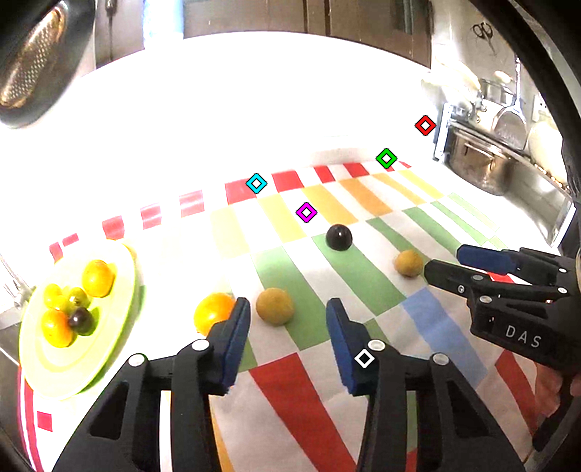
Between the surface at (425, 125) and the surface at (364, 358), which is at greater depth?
The surface at (425, 125).
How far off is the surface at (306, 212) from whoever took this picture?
11.1 in.
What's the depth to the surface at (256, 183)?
12.8 in.
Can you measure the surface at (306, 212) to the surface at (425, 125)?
16.9 in.
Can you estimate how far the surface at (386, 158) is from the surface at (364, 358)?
17.5 in.
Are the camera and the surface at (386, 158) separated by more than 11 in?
Yes.
